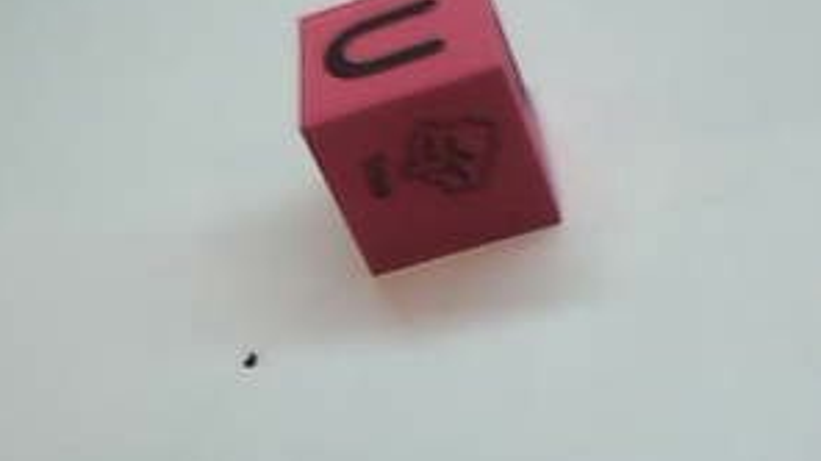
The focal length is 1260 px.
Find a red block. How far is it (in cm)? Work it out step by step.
Location: (420, 126)
Edge pixels: (314, 157), (522, 89)
Apparent size = sqrt((522 - 314)**2 + (157 - 89)**2) = 219 px
True size ~ 5.2 cm
Distance = focal length * true size / apparent size = 1260 * 5.2 / 219 = 29.9 cm
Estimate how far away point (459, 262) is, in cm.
31.5
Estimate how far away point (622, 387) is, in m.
0.266
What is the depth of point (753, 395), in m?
0.253
